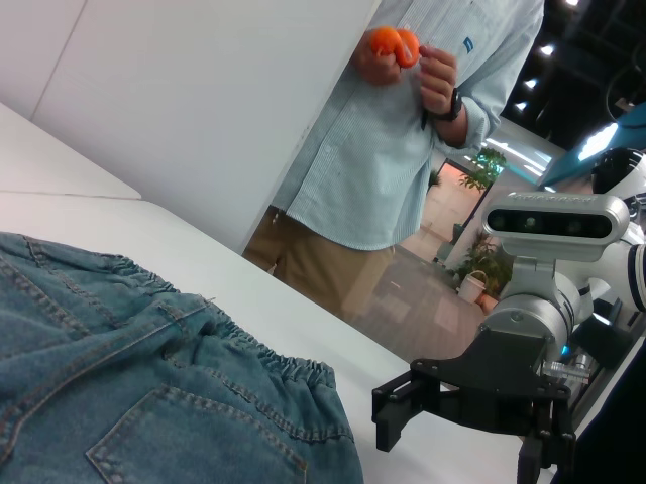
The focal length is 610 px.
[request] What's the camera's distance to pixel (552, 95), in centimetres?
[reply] 518.3 centimetres
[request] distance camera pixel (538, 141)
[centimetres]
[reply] 538.2 centimetres
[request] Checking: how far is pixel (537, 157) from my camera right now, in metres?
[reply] 5.378 metres
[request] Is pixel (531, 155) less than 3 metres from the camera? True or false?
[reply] false
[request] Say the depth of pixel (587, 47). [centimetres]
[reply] 435.0 centimetres
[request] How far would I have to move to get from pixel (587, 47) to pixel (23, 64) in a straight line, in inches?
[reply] 168.4 inches
